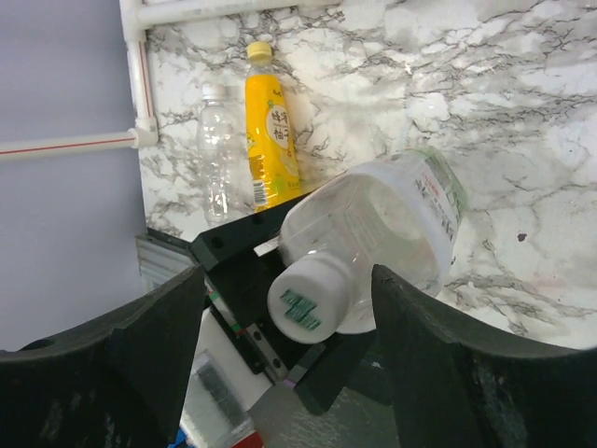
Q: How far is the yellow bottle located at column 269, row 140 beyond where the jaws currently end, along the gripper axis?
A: 28.0 cm
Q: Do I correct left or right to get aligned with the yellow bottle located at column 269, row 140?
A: left
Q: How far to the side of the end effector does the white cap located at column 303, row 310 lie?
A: right by 0.7 cm
